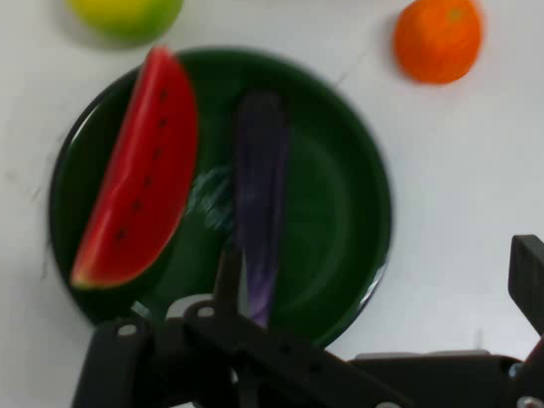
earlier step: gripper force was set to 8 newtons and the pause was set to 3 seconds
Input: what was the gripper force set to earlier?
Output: the gripper force was set to 8 newtons.
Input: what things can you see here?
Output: there's a green plate with a red watermelon slice and a long purple item that looks like an eggplant, plus an orange fruit, a yellow-green fruit and a black gripper on a white surface.
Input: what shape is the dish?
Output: the dish is round.
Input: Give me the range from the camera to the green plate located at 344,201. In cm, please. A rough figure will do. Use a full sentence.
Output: The distance between the lens and the green plate located at 344,201 is 40 centimeters.
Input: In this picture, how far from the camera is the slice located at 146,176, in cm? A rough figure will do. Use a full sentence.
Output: The distance from the camera to the slice located at 146,176 is 35 centimeters.
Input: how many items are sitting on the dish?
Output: there are two items on the dish.
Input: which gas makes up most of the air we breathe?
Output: nitrogen
